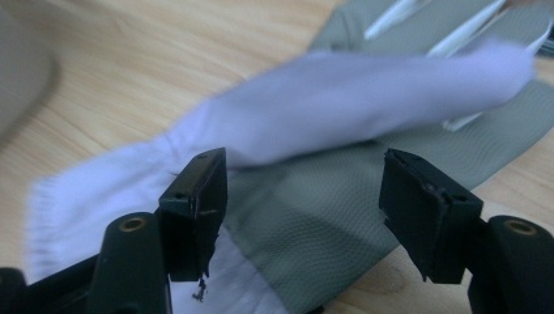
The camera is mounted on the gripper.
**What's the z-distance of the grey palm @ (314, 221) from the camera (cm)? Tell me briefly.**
The camera is separated from the grey palm @ (314, 221) by 10.6 cm.

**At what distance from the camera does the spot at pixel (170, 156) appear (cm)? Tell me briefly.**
The spot at pixel (170, 156) lies at roughly 10.6 cm from the camera.

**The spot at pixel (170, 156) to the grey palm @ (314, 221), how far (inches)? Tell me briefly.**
The Euclidean distance from the spot at pixel (170, 156) to the grey palm @ (314, 221) measures 2.3 in.

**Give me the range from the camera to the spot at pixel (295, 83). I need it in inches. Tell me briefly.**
Relative to the camera, the spot at pixel (295, 83) sits at a depth of 3.8 in.

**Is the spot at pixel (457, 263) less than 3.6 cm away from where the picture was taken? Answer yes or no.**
no

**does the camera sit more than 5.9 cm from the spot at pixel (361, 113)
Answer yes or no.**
yes

